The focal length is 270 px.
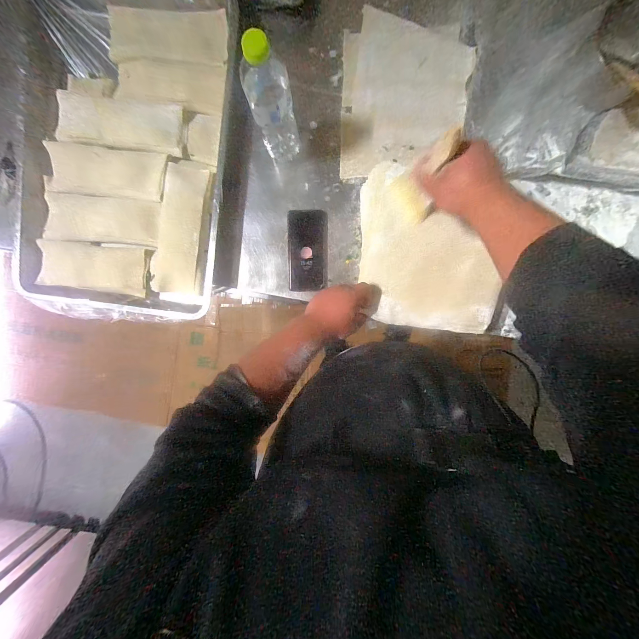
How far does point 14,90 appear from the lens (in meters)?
0.495

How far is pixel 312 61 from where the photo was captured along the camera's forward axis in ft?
1.749

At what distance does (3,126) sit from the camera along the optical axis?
0.526m

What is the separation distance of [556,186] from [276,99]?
55.4cm

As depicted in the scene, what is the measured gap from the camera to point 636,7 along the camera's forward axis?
18.08 inches

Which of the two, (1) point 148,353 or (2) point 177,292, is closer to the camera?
(2) point 177,292

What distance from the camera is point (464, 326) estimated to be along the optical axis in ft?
1.634

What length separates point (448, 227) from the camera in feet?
1.549

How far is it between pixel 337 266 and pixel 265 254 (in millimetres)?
155

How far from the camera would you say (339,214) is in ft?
1.804

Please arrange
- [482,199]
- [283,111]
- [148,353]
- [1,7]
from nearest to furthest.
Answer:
[482,199]
[283,111]
[1,7]
[148,353]

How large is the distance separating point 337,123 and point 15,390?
76.4cm

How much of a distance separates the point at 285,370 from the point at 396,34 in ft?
2.131

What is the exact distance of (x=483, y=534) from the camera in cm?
30.5

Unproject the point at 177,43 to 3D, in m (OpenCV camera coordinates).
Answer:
(-0.263, -0.511, 0.497)

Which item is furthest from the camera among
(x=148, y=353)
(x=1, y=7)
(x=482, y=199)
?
(x=148, y=353)

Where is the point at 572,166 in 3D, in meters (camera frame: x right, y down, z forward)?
(0.498, -0.301, 0.530)

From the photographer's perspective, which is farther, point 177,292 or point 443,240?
point 177,292

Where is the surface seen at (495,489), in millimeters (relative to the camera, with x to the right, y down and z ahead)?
(210, 203, 321)

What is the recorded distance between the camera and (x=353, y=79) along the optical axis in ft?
1.695

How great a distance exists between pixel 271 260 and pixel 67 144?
44.8cm

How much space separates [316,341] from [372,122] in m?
0.448
